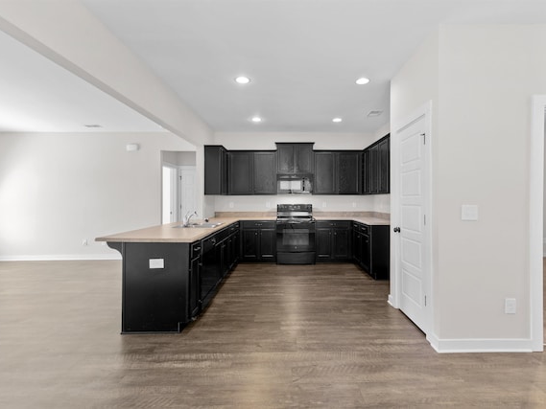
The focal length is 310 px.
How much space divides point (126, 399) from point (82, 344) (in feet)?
3.61

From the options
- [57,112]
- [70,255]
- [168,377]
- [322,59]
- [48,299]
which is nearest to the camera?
[168,377]

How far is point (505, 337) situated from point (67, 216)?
751 cm

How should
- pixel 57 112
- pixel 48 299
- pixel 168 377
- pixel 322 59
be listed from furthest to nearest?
pixel 57 112 → pixel 48 299 → pixel 322 59 → pixel 168 377

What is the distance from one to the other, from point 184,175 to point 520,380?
7.56 m

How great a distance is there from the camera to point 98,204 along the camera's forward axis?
6.63 metres

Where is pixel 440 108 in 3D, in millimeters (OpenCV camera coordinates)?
(1386, -792, 2471)

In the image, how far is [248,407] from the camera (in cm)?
187

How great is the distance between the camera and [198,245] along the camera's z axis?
10.6ft

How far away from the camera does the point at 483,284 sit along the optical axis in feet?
8.04

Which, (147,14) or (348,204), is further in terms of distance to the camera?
(348,204)

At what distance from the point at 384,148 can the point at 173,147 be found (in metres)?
4.33

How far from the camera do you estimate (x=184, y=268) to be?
297 cm

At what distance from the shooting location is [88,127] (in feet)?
20.5

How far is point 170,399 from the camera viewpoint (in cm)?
195

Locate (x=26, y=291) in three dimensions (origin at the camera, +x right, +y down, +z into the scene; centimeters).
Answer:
(-341, 121, 438)

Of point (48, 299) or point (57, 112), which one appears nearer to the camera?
point (48, 299)

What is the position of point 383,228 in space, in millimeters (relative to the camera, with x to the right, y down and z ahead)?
(1766, 382, 4823)

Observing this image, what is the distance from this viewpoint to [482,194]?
96.5 inches

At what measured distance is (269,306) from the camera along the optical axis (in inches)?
141

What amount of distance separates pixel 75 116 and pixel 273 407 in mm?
5580

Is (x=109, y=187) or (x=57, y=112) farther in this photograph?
(x=109, y=187)

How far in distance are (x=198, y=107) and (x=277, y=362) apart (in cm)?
386
